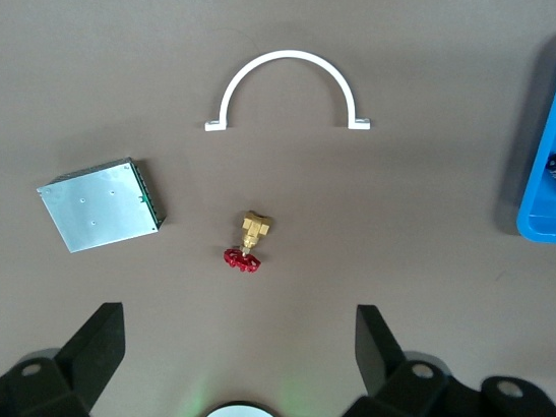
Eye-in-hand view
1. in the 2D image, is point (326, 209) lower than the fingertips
no
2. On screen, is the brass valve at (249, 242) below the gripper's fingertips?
no
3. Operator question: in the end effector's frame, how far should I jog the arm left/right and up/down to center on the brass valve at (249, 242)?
1.0 cm to the left and 5.6 cm down
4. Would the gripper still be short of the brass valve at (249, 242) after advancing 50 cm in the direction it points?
no
